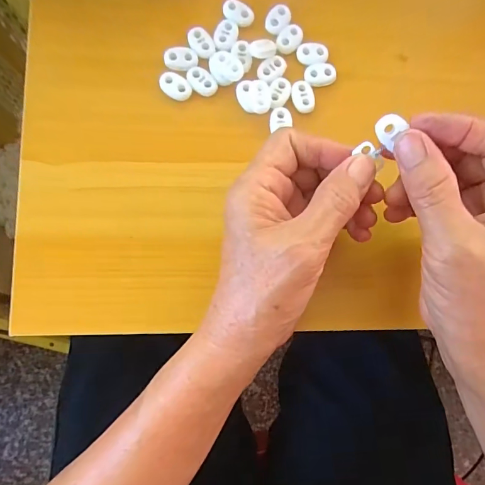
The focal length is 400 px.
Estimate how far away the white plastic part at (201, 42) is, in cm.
27.2
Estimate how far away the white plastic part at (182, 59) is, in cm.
26.9
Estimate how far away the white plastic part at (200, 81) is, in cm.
27.2
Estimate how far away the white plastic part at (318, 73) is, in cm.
28.1
